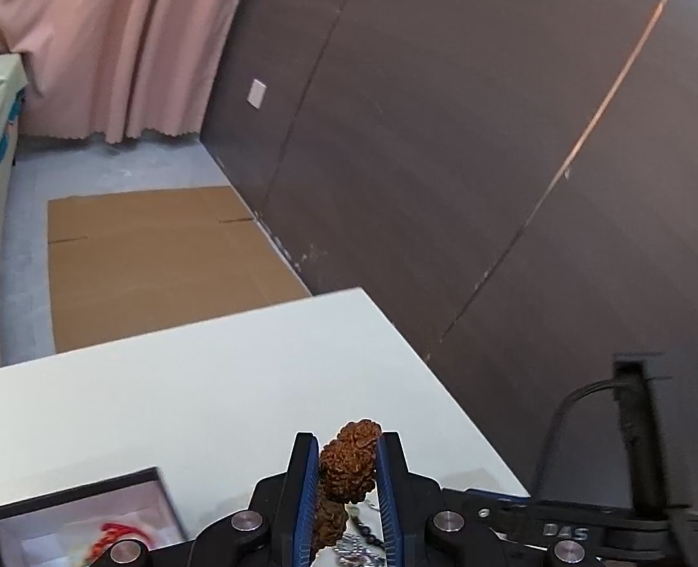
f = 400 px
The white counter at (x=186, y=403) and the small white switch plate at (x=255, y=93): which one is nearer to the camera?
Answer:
the white counter
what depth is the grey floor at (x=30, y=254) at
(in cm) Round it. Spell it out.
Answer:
eighty-two centimetres
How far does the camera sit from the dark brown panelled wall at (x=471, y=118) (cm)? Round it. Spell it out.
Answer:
sixty-nine centimetres
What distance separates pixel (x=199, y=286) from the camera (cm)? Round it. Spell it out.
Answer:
ninety-eight centimetres
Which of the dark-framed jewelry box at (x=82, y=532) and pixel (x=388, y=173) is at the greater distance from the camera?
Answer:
pixel (x=388, y=173)
